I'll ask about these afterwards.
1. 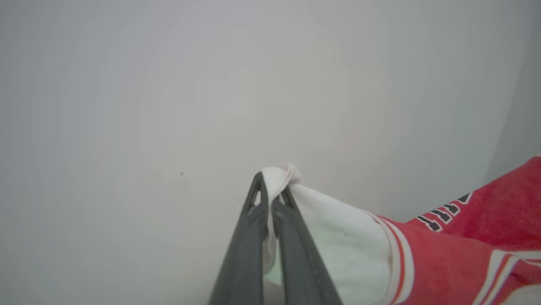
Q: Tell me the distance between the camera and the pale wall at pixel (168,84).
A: Roughly 321 millimeters from the viewpoint.
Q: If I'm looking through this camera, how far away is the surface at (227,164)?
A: Its depth is about 378 millimeters.
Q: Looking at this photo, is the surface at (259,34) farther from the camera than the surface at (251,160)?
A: no
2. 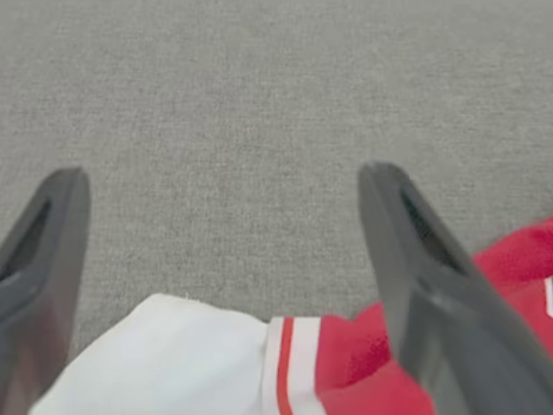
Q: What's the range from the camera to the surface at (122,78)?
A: It's 359 millimeters away.
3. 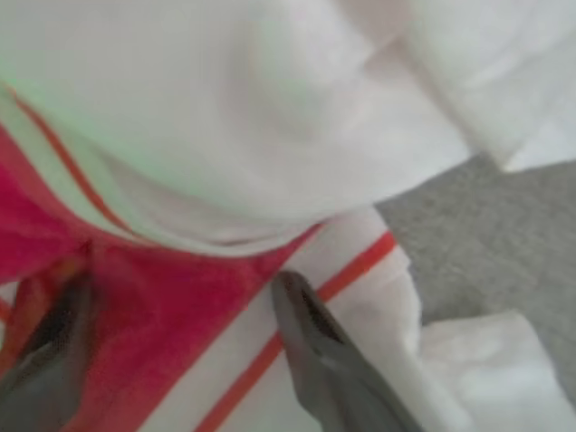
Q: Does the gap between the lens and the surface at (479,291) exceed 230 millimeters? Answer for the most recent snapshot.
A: no
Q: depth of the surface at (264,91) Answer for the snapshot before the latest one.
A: The depth is 347 millimeters.
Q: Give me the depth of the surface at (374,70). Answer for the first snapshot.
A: Roughly 362 millimeters.
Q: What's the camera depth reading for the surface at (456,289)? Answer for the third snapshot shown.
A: The surface at (456,289) sits about 118 millimeters away.
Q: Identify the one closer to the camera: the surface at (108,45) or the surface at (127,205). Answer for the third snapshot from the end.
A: That would be the surface at (108,45).
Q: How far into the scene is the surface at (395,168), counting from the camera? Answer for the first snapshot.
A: It's 440 millimeters away.
